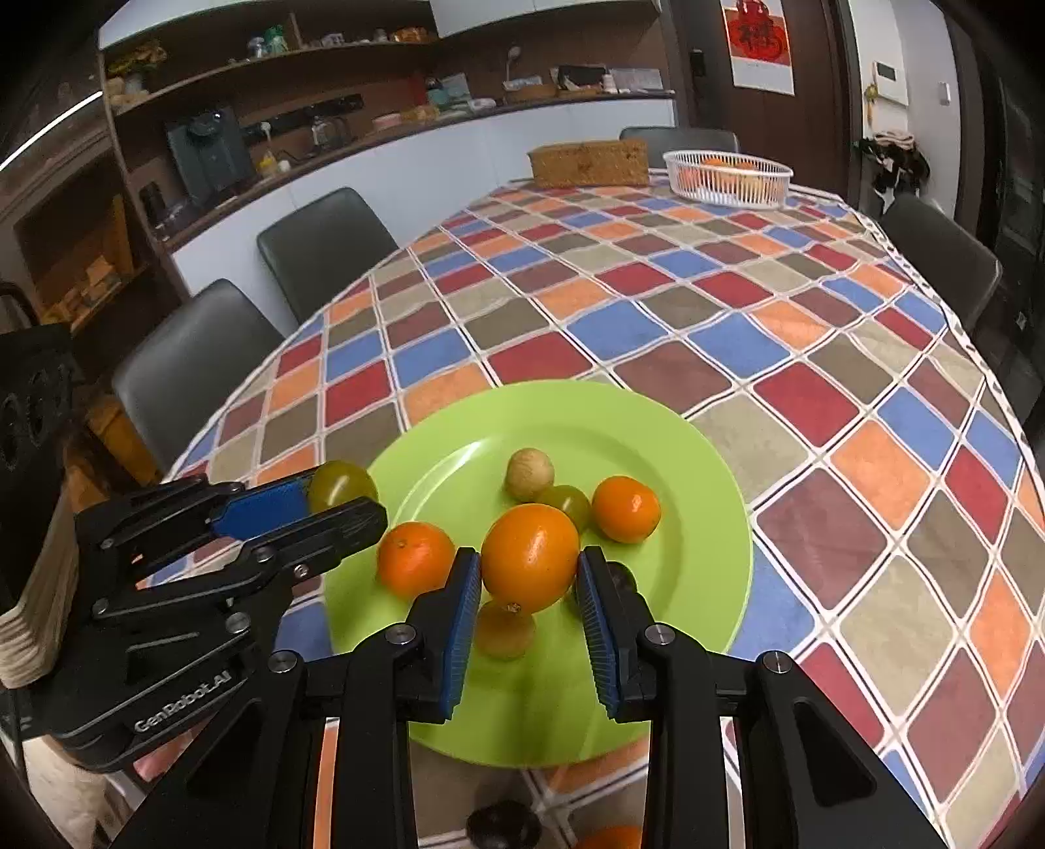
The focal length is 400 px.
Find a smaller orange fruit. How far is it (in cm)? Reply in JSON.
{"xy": [626, 508], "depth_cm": 18.0}
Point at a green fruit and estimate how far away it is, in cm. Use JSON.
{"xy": [339, 482], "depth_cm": 14.6}
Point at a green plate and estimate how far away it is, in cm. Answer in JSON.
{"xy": [528, 712], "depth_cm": 14.0}
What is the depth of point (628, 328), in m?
0.326
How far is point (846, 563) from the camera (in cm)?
15.9
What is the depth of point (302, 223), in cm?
82.4
